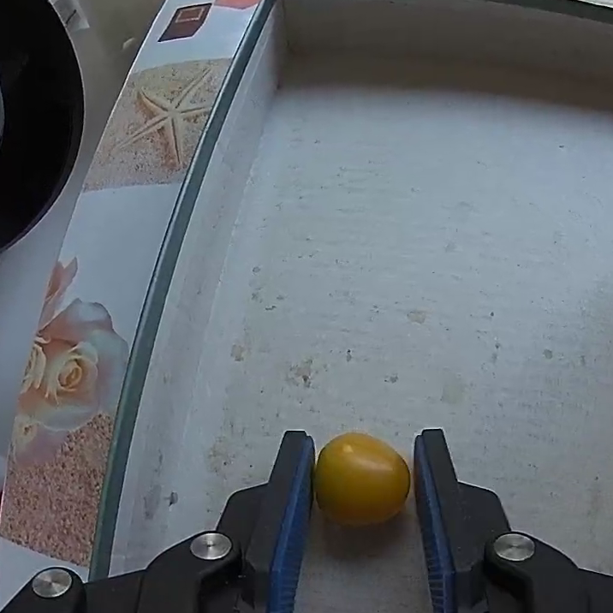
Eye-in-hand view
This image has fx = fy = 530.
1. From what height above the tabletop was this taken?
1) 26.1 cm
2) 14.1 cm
2) 14.1 cm
